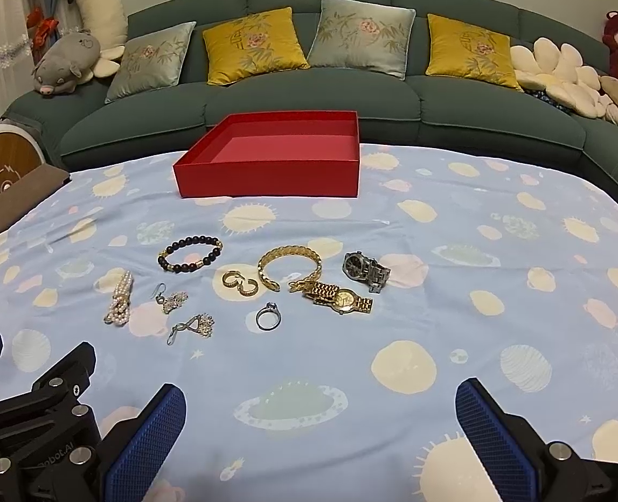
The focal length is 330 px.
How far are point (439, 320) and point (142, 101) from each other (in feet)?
4.42

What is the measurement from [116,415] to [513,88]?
1578 mm

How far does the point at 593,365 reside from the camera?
19.7 centimetres

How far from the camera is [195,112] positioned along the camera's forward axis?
1030 mm

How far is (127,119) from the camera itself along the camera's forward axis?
3.442 ft

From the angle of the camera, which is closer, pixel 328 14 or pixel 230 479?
pixel 230 479

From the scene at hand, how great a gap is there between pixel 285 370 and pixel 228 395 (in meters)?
0.04

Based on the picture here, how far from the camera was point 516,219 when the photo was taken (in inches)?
14.49

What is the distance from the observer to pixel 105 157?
1.09 metres

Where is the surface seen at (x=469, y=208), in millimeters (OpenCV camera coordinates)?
(204, -58, 388)

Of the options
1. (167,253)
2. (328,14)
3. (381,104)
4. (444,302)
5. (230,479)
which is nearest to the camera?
(230,479)

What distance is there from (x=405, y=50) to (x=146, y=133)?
1.08 m

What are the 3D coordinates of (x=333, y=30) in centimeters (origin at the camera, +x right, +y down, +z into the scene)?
(9.6, -96.5, 120.8)

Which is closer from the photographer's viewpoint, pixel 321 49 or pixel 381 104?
pixel 381 104

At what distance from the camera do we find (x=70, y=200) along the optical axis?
48.7 centimetres

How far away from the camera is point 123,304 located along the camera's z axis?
0.916 feet

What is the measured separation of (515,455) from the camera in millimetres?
58
